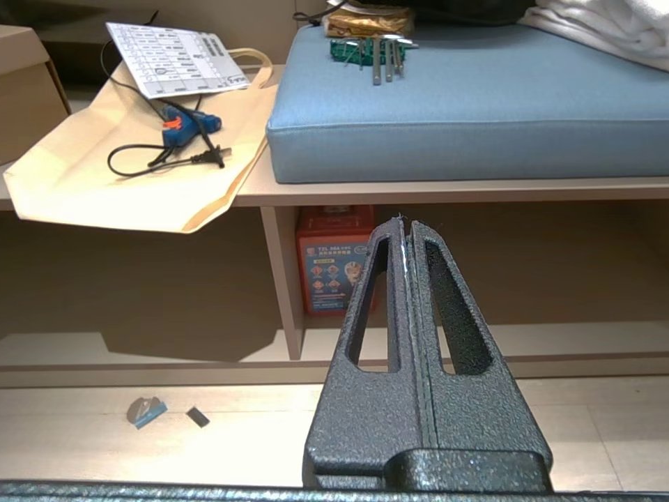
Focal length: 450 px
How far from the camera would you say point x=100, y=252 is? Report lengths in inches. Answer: Approx. 42.0 in
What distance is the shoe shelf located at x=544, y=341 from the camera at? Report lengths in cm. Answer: Approx. 81.1 cm
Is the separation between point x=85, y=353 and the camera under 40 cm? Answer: Nope
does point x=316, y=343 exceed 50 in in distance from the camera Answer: Nope
